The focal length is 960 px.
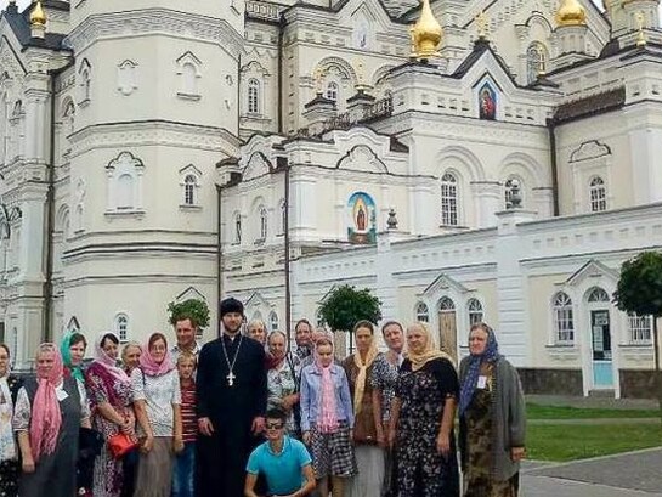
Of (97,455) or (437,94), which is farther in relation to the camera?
(437,94)

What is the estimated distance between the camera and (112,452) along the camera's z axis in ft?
24.9

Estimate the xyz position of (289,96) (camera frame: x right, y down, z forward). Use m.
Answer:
(-1.64, -6.04, 38.15)

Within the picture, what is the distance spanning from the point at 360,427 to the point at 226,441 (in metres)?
1.11

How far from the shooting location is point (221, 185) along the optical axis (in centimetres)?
3273

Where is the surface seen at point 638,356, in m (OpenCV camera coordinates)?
(6.37, 2.24, 20.14)

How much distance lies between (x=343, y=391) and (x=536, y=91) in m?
26.8

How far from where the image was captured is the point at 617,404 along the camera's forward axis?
19.2m

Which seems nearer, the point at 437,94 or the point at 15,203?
the point at 437,94

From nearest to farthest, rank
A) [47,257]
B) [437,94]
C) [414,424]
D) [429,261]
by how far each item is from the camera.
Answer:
[414,424] → [429,261] → [437,94] → [47,257]

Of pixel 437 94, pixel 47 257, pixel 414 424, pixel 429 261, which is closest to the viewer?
pixel 414 424

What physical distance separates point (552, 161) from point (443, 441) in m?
26.8

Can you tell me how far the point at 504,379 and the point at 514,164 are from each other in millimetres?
25751

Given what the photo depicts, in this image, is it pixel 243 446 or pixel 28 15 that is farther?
pixel 28 15

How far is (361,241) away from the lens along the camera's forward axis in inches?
1142

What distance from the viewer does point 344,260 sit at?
27.0m

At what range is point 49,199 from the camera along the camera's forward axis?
38.8 meters

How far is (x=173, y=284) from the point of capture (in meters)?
31.9

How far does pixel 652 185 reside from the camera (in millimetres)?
29600

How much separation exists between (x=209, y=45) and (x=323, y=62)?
6143 mm

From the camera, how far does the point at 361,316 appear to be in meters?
23.3

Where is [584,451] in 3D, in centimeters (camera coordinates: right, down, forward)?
(327, 261, 1248)

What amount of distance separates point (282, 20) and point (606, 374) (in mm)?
22675
